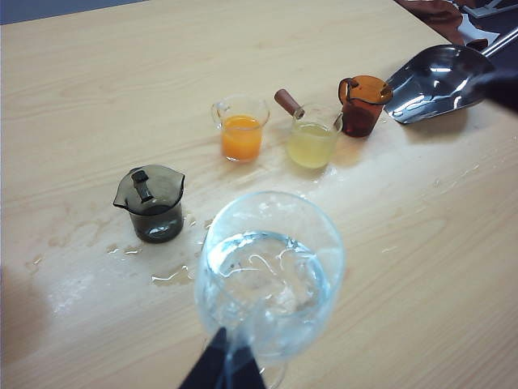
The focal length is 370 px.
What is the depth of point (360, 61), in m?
0.617
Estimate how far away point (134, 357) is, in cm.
31.4
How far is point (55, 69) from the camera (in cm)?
51.6
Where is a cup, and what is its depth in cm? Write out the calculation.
Location: (150, 203)
Opposite edges: (147, 241), (150, 165)
Apparent span = √((150 - 147)² + (241 - 165)²) = 76 px
Physical span ≈ 7.7 cm
Depth = focal length × physical span / apparent span = 370 × 7.7 / 76 = 37.5 cm
